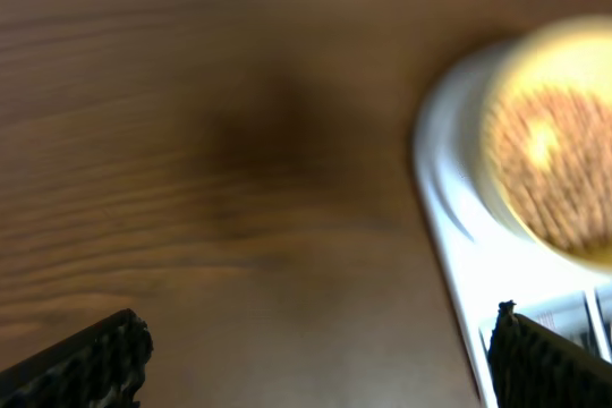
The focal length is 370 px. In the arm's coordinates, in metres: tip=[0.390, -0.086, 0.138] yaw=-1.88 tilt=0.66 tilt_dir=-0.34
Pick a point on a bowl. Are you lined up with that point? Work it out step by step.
Bowl: at (610, 57)
Spot straight below the gripper: (315, 302)
Offset right in the picture ≈ 0.153 m
Offset up in the picture ≈ 0.129 m
Picture right, in the arm's axes = (cos(yaw), sin(yaw)) = (cos(-1.88), sin(-1.88)) = (-0.304, -0.953)
Picture up, in the arm's axes = (-sin(yaw), cos(yaw)) = (0.953, -0.304)
Move = offset right × picture right + offset up × picture up = 0.153 × (-0.304, -0.953) + 0.129 × (0.953, -0.304) = (0.076, -0.185) m
Goal = tip + move = (0.390, -0.086) + (0.076, -0.185) = (0.466, -0.271) m
Distance to move = √(0.076² + (-0.185)²) = 0.200 m
Lined up (within 0.02 m)? 0.200 ≥ 0.02, so no
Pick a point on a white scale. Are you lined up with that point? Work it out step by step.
White scale: at (499, 270)
Spot straight below the gripper: (315, 302)
Offset right in the picture ≈ 0.111 m
Offset up in the picture ≈ 0.021 m
Picture right, in the arm's axes = (cos(yaw), sin(yaw)) = (cos(-1.88), sin(-1.88)) = (-0.304, -0.953)
Picture up, in the arm's axes = (-sin(yaw), cos(yaw)) = (0.953, -0.304)
Move = offset right × picture right + offset up × picture up = 0.111 × (-0.304, -0.953) + 0.021 × (0.953, -0.304) = (-0.014, -0.112) m
Goal = tip + move = (0.390, -0.086) + (-0.014, -0.112) = (0.376, -0.198) m
Distance to move = √((-0.014)² + (-0.112)²) = 0.113 m
Lined up (within 0.02 m)? 0.113 ≥ 0.02, so no
